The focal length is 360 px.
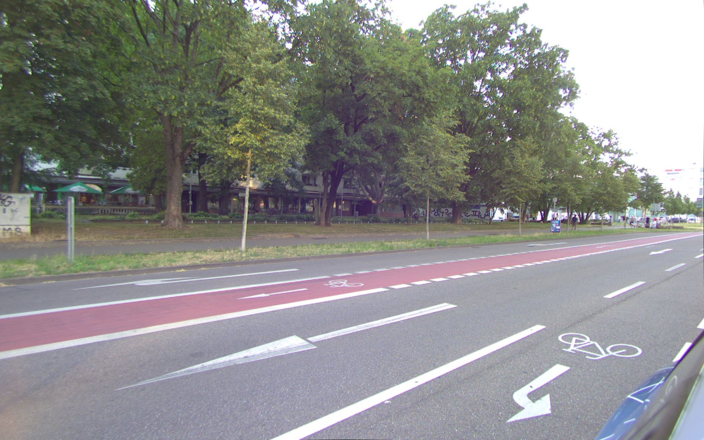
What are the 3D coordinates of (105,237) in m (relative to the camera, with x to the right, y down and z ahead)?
(-9.30, 0.79, 14.00)

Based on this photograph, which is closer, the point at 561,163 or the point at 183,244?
the point at 183,244

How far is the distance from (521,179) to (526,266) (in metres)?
15.9

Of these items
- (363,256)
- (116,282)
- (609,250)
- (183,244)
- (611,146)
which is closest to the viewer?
(116,282)

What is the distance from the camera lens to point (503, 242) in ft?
68.7

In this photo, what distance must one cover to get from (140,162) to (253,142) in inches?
579

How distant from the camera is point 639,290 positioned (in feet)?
24.8

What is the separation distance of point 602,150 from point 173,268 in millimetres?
54529

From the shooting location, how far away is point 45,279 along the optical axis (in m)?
7.95

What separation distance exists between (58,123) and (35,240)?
4093 millimetres

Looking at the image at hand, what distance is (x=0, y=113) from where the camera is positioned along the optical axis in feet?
32.9

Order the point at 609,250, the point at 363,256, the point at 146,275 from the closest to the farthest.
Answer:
the point at 146,275
the point at 363,256
the point at 609,250

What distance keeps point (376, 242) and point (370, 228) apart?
21.3 feet

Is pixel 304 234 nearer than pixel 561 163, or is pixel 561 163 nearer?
pixel 304 234

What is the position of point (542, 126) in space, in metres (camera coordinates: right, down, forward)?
(15.35, -6.75, 28.62)

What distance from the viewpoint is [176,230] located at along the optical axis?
17055 mm

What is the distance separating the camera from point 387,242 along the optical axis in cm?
1733

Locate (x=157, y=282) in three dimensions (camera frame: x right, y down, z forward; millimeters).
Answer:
(-4120, 1385, 7907)

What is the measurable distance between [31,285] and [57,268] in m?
1.11

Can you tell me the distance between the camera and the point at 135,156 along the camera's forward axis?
1790 centimetres

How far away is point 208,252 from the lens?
40.4ft

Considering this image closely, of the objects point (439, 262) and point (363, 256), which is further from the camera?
point (363, 256)

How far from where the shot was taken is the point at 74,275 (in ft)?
27.2
